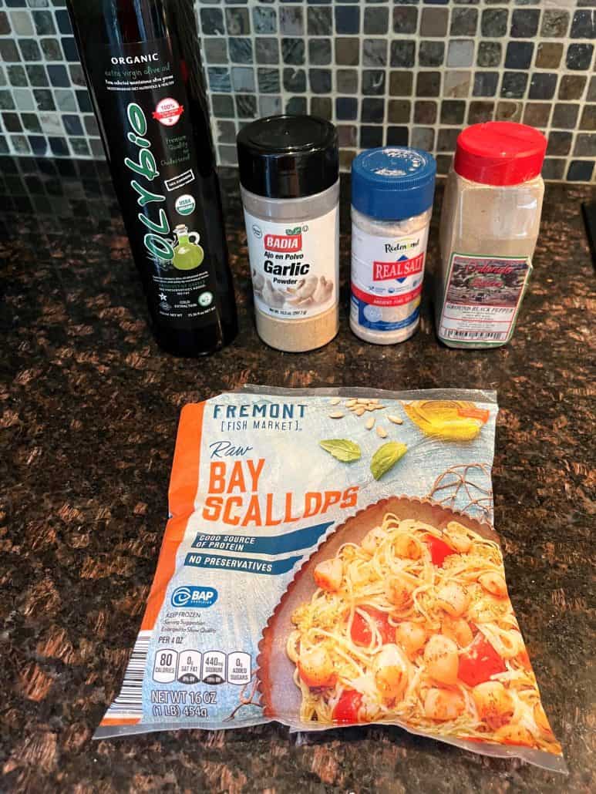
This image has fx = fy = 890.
<question>Length of the garlic powder container at column 292, row 229? [mm] A rough figure will do. Say it as you would aloud.</question>
<answer>One hundred sixty-eight millimetres.</answer>
<question>300 millimetres of clearance, enough for the frozen scallop package?</question>
<answer>Yes.</answer>
<question>Quick check: width of the blue shaker cap at column 393, row 183? [mm] A rough figure will do. Say it as you would aloud.</question>
<answer>Sixty millimetres.</answer>
<question>will need to grip the black bottle cap at column 287, row 156, how wide is it
[mm] A rough figure will do. Say it as you would aloud.</question>
<answer>Sixty-nine millimetres.</answer>
<question>100 millimetres of clearance, enough for the garlic powder container at column 292, row 229?</question>
<answer>Yes.</answer>
<question>What's the camera depth reading for the garlic powder container at column 292, row 229? [mm] A rough figure will do. Say it as you would aloud.</question>
<answer>Six hundred thirty-four millimetres.</answer>
<question>Give the 3D distance separating the garlic powder container at column 292, row 229 and the blue shaker cap at column 393, row 183. [mm] A rough figure will do. Say it as you would aloud.</question>
<answer>Seventy-seven millimetres.</answer>
